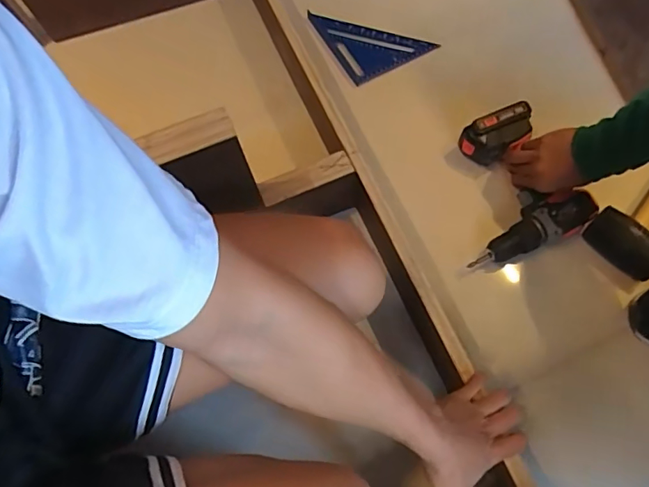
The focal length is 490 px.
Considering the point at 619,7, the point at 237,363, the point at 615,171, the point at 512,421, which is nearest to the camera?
the point at 237,363

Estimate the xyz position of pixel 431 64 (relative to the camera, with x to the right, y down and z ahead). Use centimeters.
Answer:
(19.2, -31.9, 86.2)

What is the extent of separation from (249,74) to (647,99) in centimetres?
62.7

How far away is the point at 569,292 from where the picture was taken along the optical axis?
73.0 centimetres

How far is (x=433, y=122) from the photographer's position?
84.8 centimetres

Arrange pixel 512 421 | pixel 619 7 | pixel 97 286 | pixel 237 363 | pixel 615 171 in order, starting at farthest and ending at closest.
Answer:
1. pixel 619 7
2. pixel 615 171
3. pixel 512 421
4. pixel 237 363
5. pixel 97 286

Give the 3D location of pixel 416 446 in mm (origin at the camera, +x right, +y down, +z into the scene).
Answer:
(89, 194, 459)

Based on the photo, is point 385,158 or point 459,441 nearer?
point 459,441

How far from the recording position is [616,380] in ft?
2.235

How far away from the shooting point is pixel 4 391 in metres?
0.413

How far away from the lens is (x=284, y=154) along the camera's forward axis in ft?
2.803

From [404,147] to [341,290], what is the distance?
18.26 inches

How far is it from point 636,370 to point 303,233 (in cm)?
55.4

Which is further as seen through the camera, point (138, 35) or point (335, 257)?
point (138, 35)

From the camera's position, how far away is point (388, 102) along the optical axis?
87.3 centimetres

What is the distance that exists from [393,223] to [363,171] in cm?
8.6

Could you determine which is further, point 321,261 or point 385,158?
point 385,158

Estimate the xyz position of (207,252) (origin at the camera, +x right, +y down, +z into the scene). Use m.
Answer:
(-0.067, 0.005, 0.292)

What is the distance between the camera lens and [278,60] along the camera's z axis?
89.0cm

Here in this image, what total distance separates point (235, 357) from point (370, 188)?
1.315ft

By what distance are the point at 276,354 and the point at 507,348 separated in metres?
0.506

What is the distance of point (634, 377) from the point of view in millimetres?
676

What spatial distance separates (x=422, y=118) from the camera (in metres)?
0.855
